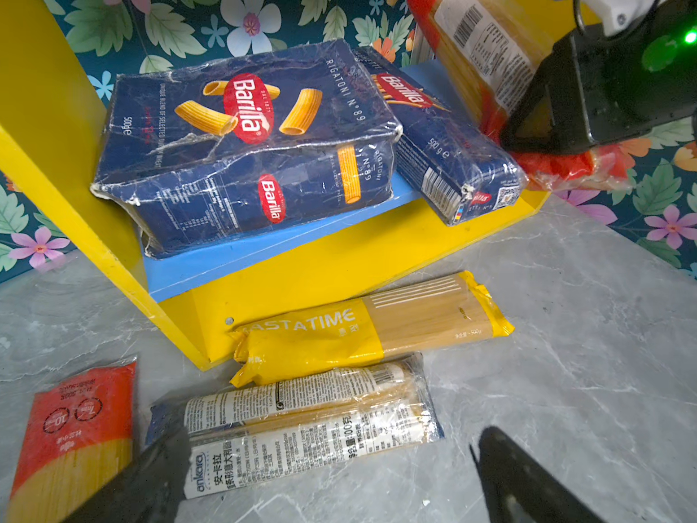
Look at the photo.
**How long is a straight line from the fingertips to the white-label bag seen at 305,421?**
19.3 centimeters

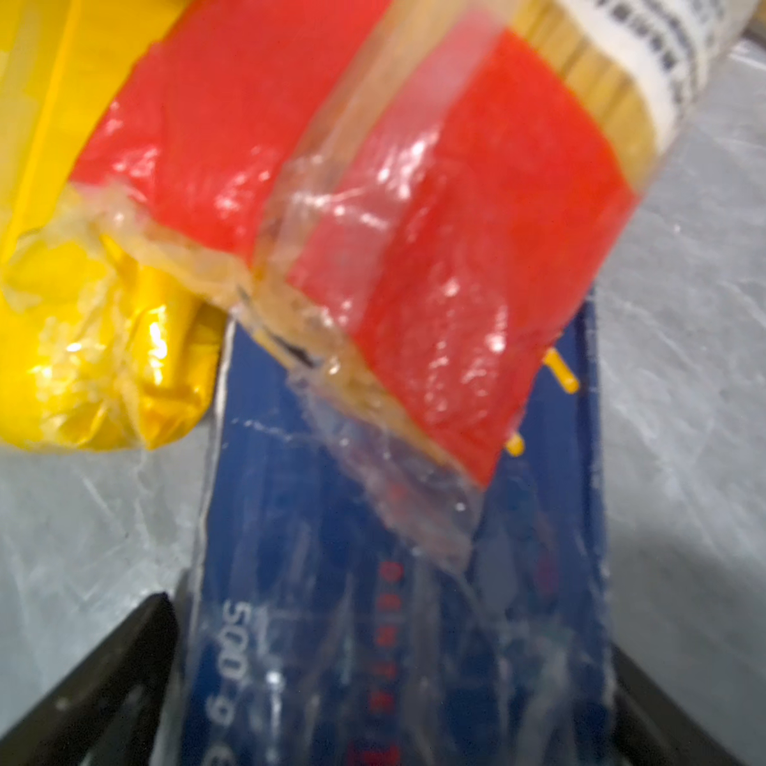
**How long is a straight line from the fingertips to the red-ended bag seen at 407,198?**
8.1 centimeters

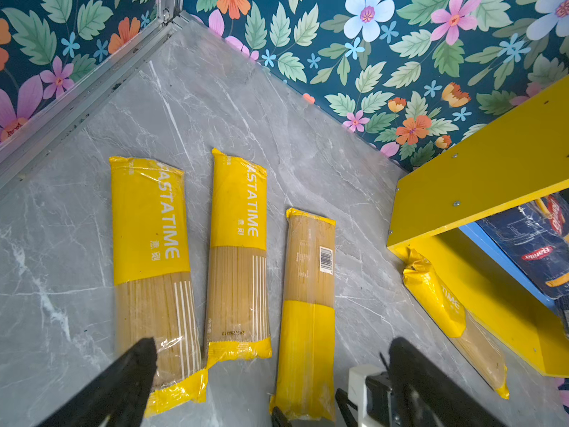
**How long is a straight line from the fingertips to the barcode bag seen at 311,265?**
26.6 centimeters

